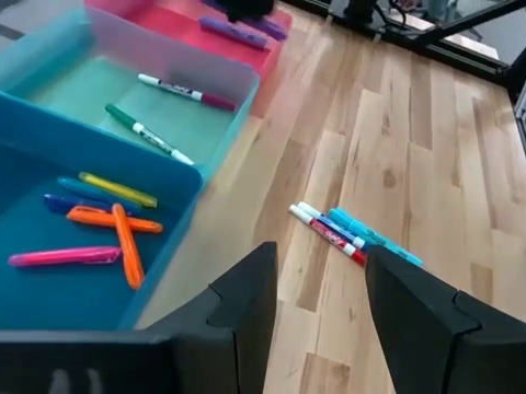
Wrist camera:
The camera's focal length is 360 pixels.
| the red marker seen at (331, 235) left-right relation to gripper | right |
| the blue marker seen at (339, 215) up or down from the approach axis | down |
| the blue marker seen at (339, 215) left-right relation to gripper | right |
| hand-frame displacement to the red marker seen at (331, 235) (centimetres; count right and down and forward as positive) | 3, 12, 27 |
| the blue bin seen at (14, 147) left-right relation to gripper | left |
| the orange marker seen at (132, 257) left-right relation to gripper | left |
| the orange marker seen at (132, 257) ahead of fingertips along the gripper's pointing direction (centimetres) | 20 |
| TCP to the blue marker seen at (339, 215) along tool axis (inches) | 12 |
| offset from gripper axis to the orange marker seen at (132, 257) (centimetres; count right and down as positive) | -16, 11 |
